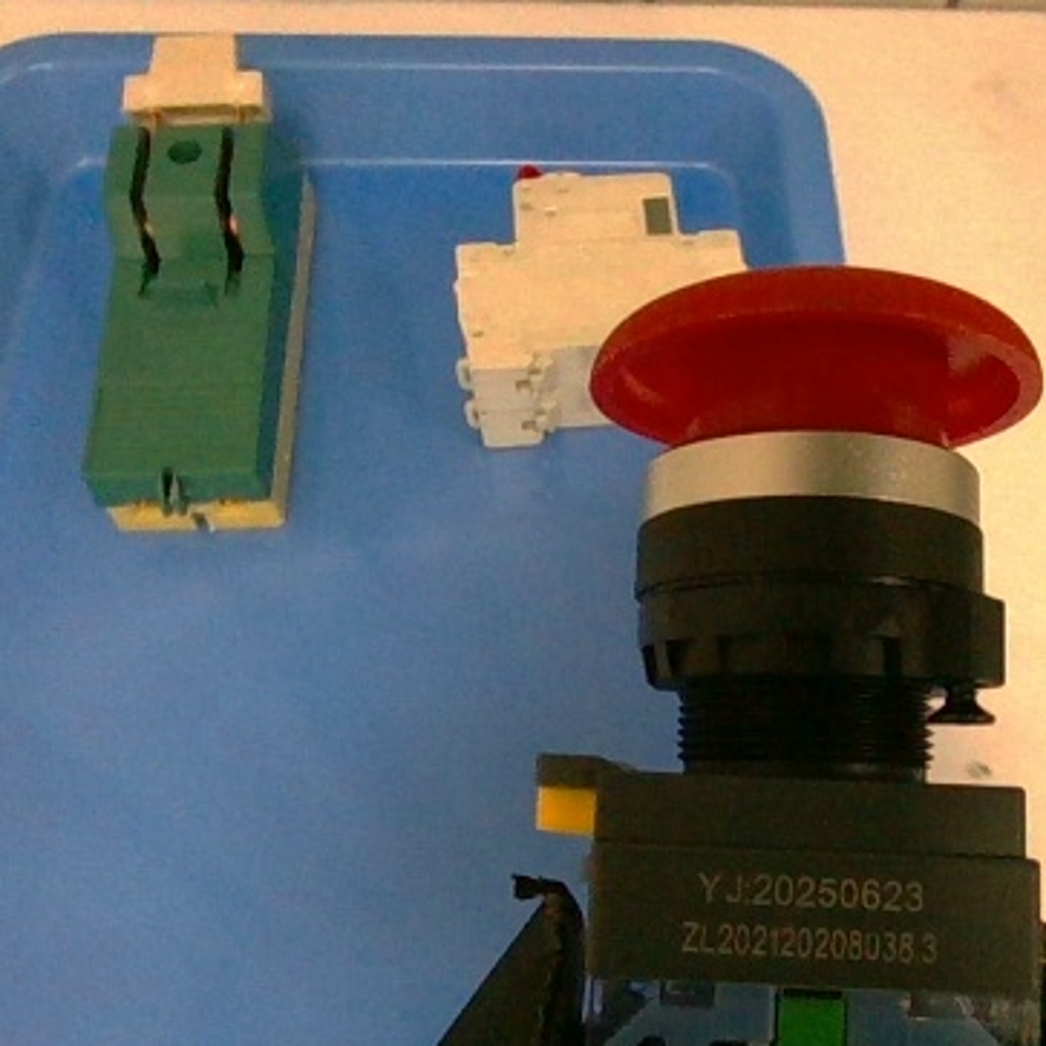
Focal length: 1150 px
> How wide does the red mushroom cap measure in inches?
0.5 in
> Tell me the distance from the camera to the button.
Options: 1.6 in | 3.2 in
3.2 in
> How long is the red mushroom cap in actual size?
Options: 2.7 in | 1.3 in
1.3 in
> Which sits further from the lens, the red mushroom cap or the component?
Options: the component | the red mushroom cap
the component
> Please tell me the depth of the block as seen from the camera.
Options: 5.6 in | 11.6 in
11.6 in
